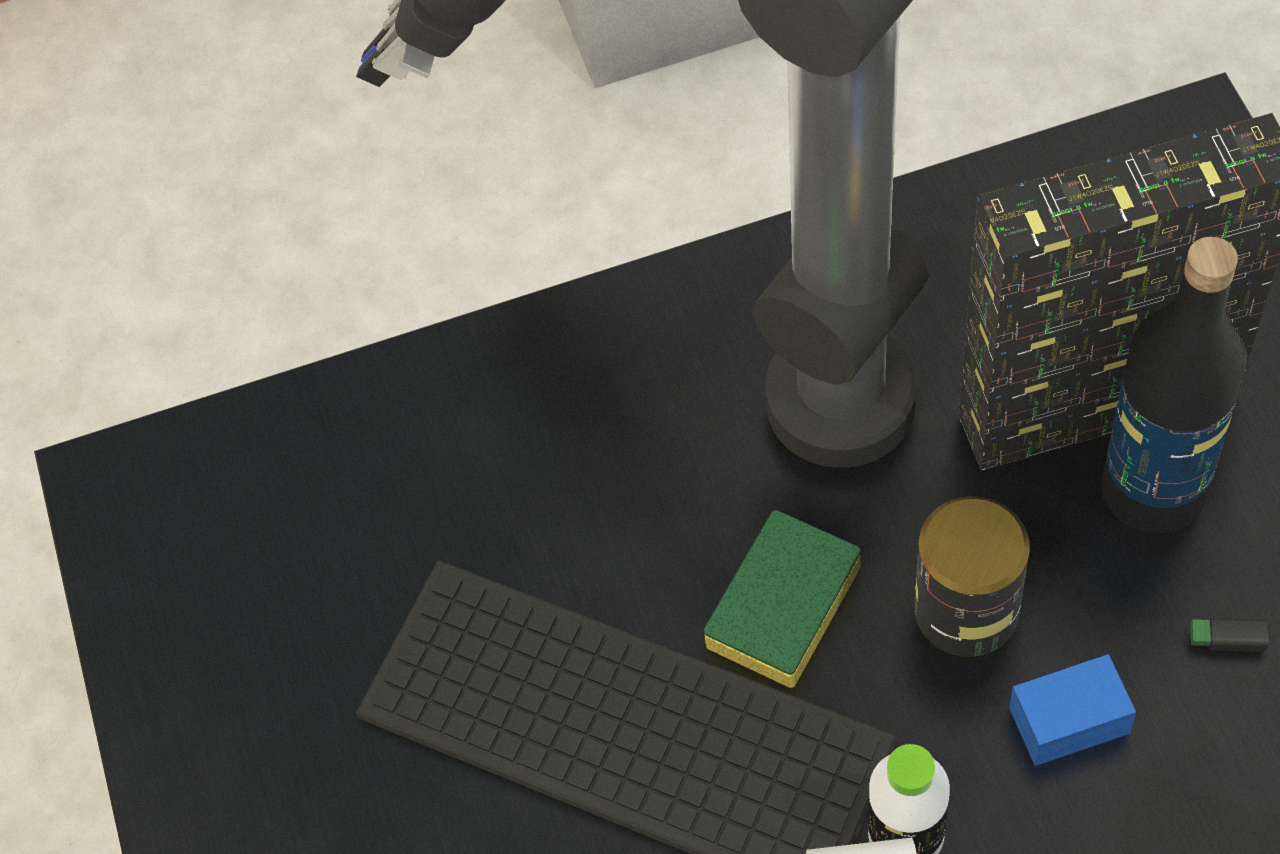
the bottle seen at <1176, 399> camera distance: 5 feet
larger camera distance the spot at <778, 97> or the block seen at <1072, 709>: The spot at <778, 97>
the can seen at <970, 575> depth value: 5 feet
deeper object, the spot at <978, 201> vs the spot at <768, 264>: The spot at <768, 264>
